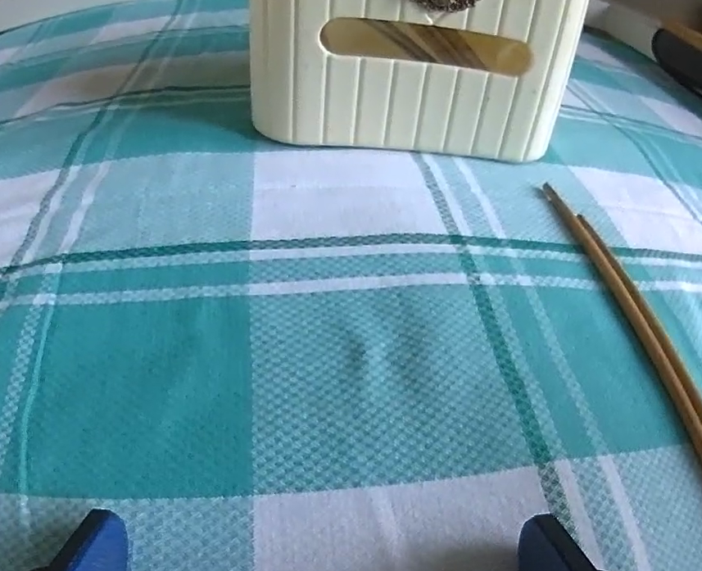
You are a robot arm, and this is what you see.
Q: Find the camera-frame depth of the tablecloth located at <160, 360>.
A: 14.2 cm
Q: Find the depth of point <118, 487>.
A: 11.0 cm
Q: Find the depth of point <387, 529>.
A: 11.0 cm
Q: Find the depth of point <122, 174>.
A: 21.8 cm
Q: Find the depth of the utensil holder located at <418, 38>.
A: 20.8 cm
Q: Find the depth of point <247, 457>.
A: 12.1 cm
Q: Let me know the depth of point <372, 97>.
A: 22.7 cm
